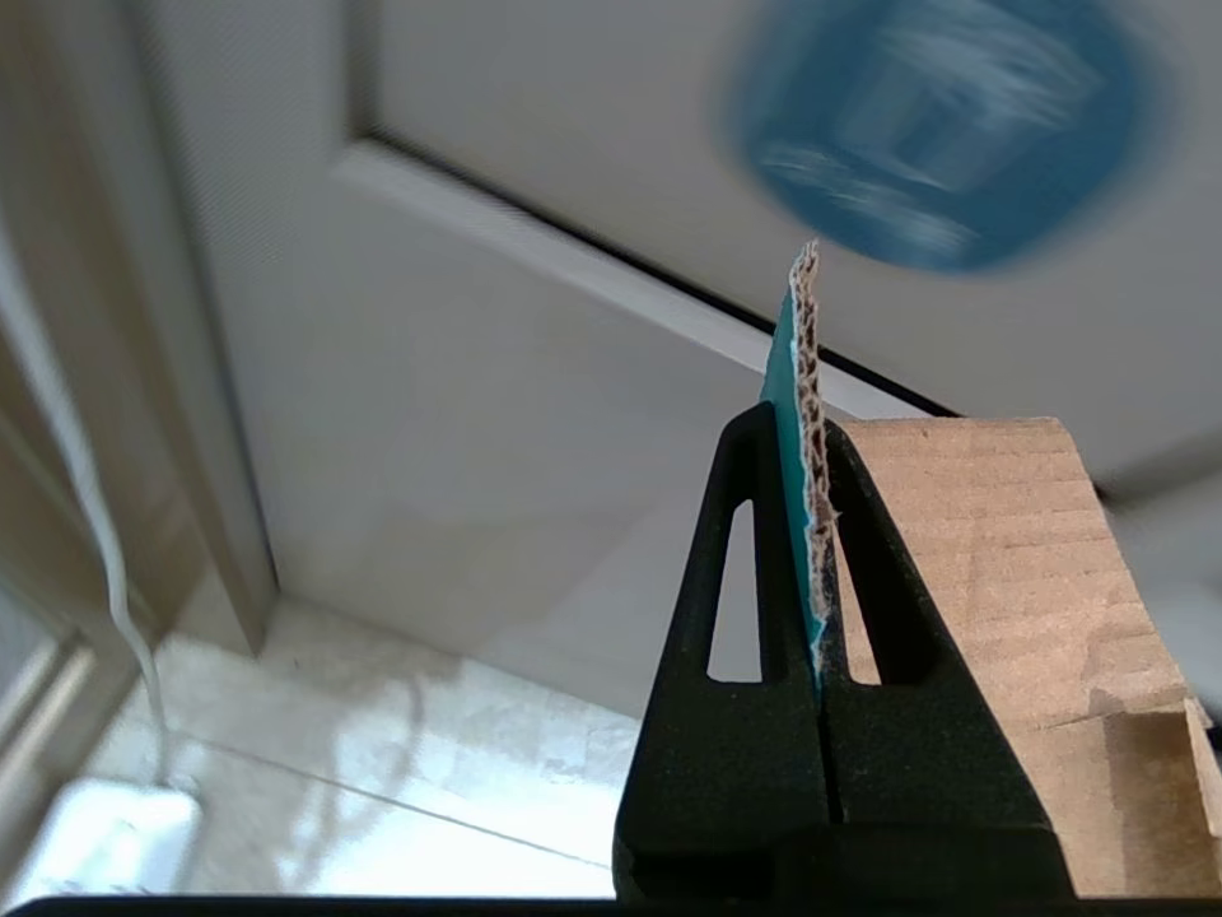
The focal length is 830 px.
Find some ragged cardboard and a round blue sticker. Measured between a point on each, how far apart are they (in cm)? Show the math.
Ragged cardboard: pixel (984, 482), depth: about 15.2 cm
Round blue sticker: pixel (940, 112), depth: about 19.8 cm
Gap in the image plane: about 8.8 cm
Depth gap = 19.8 - 15.2 = 4.6 cm
Straight-line distance = sqrt(gap in the image plane^2 + depth gap^2) = sqrt(8.8^2 + 4.6^2) = 9.9 cm
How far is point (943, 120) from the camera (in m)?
0.199
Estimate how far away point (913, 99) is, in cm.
19.7
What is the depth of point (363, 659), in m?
0.714
